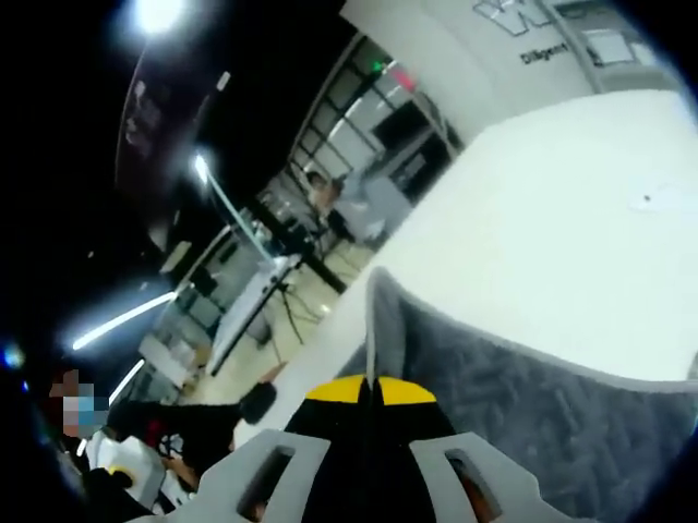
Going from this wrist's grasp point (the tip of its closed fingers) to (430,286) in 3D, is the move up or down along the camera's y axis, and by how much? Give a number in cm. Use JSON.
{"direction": "up", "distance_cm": 3.7}

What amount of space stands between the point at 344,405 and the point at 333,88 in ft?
13.842

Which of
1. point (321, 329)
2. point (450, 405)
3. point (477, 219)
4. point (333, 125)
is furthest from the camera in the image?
point (333, 125)

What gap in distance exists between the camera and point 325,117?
3.537m

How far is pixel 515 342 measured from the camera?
0.490 ft

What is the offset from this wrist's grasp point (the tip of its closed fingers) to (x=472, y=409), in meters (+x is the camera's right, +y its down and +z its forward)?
(0.068, 0.045, 0.006)

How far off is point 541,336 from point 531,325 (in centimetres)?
1.5

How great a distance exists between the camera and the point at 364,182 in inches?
78.65

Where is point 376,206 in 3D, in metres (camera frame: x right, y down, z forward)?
(0.118, -0.616, 2.136)

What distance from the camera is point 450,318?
0.219 meters

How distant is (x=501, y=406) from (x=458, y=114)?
251.1 cm

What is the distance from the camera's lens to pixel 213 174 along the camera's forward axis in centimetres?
31.5

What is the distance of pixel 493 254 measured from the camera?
0.786 feet

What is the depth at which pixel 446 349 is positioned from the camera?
0.617 ft

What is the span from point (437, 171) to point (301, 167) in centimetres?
391.1

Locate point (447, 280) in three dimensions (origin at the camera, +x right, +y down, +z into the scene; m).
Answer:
(0.101, 0.011, 0.269)

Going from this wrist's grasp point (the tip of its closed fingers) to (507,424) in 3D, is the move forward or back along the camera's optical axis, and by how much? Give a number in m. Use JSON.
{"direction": "back", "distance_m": 0.022}

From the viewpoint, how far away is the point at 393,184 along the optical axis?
6.236 ft

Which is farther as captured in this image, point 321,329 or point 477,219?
point 321,329

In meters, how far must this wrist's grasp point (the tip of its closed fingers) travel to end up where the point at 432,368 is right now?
0.082

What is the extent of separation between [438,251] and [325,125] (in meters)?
4.417

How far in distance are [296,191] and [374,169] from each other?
122.45 inches

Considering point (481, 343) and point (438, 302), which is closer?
point (481, 343)

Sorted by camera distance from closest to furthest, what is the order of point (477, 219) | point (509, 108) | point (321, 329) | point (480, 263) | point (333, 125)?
point (480, 263) < point (477, 219) < point (321, 329) < point (509, 108) < point (333, 125)

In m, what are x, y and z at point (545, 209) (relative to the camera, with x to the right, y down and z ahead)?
(0.224, -0.076, 0.214)

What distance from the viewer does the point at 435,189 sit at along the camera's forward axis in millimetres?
537

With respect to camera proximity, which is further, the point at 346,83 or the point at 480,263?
the point at 346,83
